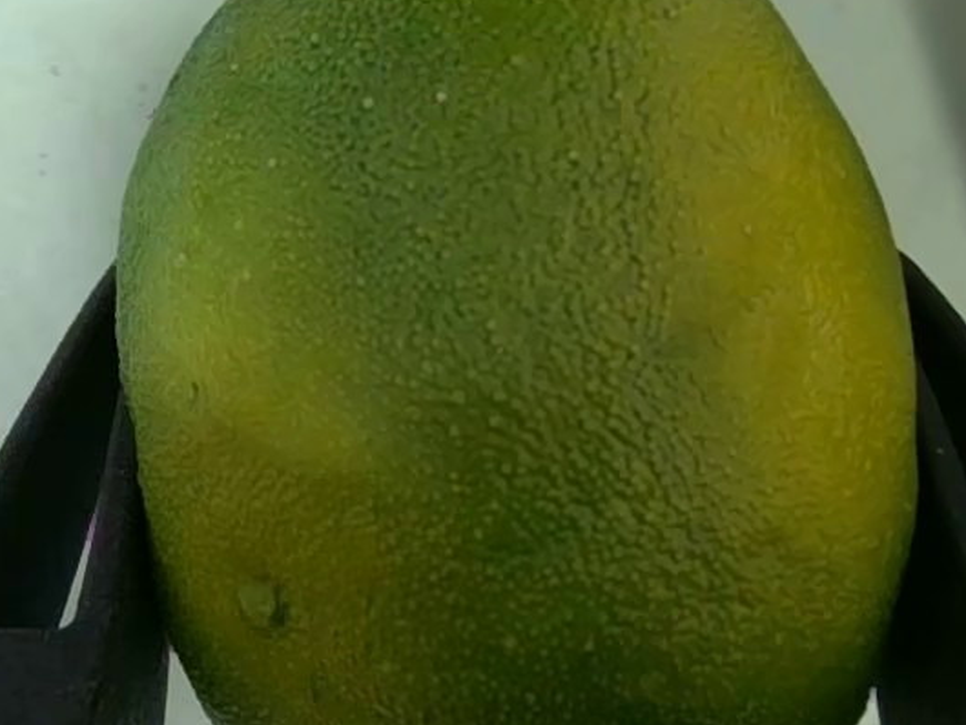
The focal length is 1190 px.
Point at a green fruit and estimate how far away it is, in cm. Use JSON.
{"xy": [520, 339], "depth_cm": 8.2}
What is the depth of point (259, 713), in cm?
9.3
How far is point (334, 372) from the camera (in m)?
0.084
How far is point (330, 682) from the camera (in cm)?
8.8
